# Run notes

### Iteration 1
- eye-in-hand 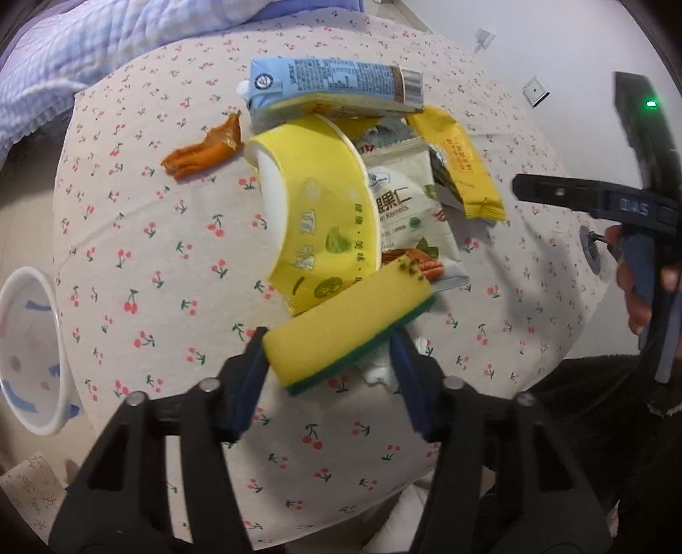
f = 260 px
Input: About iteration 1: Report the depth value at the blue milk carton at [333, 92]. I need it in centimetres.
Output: 12.9 centimetres

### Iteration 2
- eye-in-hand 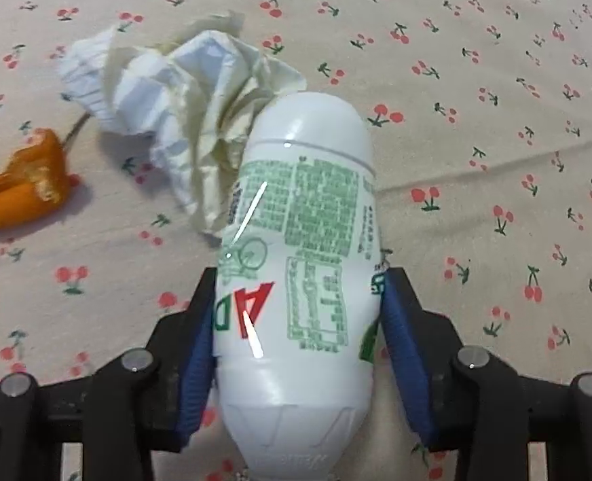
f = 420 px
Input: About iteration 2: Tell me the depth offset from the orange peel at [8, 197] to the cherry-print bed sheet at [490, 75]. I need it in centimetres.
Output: 7.6 centimetres
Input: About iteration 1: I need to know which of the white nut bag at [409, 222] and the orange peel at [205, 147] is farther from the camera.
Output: the orange peel

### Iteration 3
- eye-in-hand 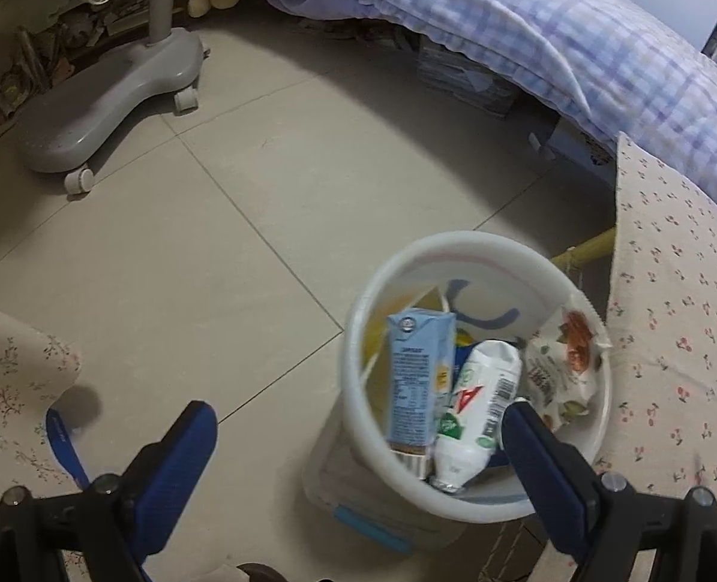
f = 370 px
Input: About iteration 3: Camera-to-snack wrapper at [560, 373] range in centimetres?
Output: 21.2 centimetres
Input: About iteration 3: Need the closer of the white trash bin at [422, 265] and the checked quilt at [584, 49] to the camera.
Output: the white trash bin
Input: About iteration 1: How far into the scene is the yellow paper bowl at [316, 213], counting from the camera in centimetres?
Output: 12.5 centimetres
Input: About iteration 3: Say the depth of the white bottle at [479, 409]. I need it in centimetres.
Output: 23.9 centimetres
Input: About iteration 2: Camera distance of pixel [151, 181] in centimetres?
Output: 16.5 centimetres
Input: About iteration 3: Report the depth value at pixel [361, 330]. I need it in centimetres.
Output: 20.1 centimetres
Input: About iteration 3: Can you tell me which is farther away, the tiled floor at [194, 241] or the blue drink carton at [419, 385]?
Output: the tiled floor
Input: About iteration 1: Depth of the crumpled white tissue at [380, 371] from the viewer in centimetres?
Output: 15.6 centimetres
